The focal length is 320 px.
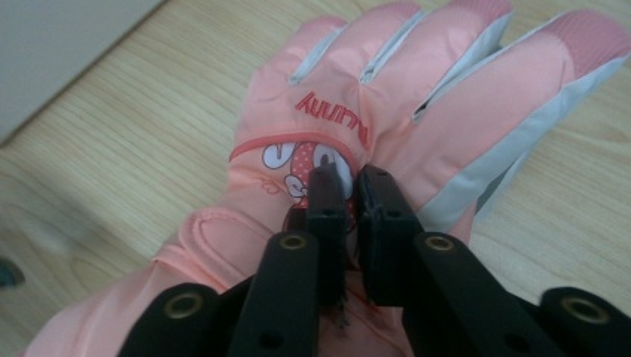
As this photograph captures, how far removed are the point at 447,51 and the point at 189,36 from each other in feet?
0.53

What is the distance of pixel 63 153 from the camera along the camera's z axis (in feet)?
0.57

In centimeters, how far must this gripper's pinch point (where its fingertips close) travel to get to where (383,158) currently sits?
2.3

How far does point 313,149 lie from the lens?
108 millimetres

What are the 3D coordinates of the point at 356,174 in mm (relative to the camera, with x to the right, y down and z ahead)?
(14, -2, 109)

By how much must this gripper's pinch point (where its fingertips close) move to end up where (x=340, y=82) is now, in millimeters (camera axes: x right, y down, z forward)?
(1, -44, 8)

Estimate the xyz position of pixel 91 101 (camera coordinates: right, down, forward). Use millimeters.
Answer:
(-129, -45, 186)

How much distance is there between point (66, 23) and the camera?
16.9cm

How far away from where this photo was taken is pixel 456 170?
0.10 meters

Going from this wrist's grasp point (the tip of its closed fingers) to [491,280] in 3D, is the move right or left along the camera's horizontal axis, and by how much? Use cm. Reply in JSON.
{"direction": "right", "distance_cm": 2.4}

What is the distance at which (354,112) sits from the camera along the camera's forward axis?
0.12m

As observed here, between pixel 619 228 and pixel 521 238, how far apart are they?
53 millimetres

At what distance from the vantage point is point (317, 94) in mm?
117

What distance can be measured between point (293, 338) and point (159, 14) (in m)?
0.23

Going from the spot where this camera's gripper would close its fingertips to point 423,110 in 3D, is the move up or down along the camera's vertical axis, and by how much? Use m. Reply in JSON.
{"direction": "up", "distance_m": 0.032}

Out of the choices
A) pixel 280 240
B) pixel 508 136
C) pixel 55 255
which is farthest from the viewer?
pixel 55 255

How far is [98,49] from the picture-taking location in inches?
7.53

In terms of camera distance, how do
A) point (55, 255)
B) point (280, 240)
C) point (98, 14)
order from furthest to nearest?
1. point (98, 14)
2. point (55, 255)
3. point (280, 240)

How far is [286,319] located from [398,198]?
47 millimetres

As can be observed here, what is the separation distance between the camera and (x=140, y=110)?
185mm

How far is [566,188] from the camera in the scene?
17.4 centimetres

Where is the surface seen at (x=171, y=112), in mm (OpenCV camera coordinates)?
(-82, -39, 185)

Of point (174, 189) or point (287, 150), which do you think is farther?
point (174, 189)

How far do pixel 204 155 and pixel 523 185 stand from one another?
174 mm

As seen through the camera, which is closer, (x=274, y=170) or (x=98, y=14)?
(x=274, y=170)

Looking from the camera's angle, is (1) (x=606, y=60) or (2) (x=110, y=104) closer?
(1) (x=606, y=60)

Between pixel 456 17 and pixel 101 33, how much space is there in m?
0.19
